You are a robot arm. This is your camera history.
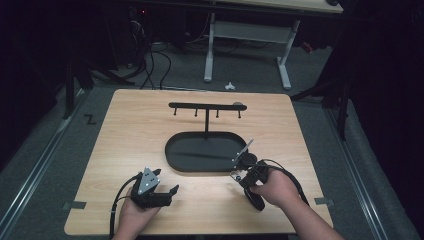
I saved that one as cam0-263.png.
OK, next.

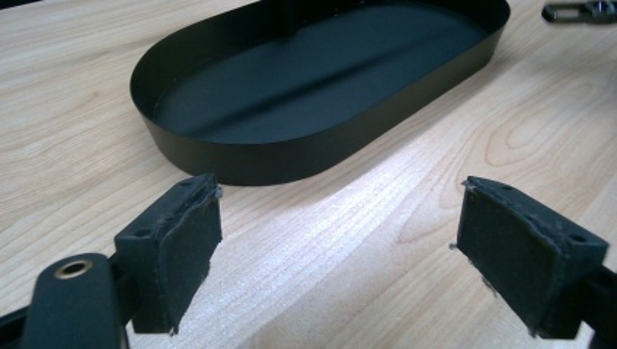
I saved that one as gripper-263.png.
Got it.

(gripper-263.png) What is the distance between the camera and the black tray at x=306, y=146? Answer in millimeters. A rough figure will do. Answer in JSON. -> {"result_mm": 154}
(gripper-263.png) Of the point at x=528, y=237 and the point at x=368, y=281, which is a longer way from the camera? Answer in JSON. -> {"result": "point at x=368, y=281"}
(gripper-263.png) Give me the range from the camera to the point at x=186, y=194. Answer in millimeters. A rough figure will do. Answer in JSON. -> {"result_mm": 83}
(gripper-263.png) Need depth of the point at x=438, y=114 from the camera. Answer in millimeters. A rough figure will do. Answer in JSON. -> {"result_mm": 203}
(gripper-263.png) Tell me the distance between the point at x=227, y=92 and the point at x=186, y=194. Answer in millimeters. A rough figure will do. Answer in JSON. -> {"result_mm": 153}
